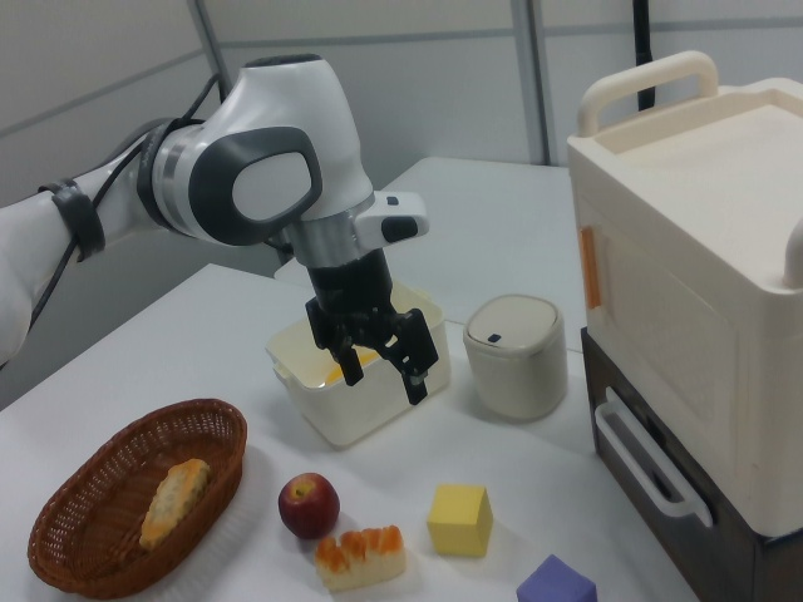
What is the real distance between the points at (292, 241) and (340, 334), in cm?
12.1
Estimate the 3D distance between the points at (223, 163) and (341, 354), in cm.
28.9
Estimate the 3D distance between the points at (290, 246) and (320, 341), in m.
0.14
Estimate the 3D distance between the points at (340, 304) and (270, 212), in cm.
14.0
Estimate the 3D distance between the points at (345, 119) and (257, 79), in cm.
8.1
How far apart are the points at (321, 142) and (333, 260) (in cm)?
10.7
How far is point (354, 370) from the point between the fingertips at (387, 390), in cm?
4.6
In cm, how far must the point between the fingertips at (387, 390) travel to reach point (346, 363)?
5.3
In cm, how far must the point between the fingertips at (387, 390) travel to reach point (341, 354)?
6.1
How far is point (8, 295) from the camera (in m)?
0.50
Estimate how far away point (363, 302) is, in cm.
70.9
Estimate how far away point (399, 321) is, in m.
0.70
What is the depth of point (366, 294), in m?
0.71
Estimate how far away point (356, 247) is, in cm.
68.0
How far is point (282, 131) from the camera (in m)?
0.61
